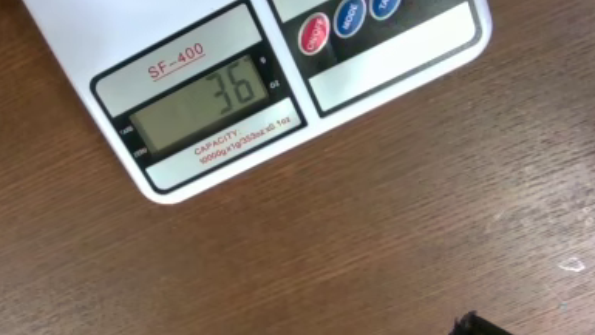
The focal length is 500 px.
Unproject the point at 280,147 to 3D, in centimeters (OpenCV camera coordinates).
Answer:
(-0.8, -0.8, 20.5)

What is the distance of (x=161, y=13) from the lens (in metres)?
0.18

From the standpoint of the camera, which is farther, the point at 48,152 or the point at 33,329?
the point at 33,329

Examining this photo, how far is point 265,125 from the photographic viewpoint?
201mm

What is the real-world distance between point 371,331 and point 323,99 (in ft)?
0.40

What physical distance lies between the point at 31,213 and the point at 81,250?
2.8 cm

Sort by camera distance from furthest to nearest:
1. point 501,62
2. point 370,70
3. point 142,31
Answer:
point 501,62, point 370,70, point 142,31

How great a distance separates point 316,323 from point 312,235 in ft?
0.15

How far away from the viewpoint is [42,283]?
225 millimetres

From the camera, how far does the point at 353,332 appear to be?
253 millimetres

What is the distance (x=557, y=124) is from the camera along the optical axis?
0.771ft

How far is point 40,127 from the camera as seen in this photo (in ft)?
0.67

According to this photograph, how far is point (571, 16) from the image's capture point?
22.2cm

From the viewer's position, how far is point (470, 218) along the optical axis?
0.24 m

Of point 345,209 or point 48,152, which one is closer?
point 48,152

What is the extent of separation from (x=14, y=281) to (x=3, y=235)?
24 mm

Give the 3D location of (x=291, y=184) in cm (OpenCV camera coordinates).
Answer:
(-0.4, 0.8, 22.6)
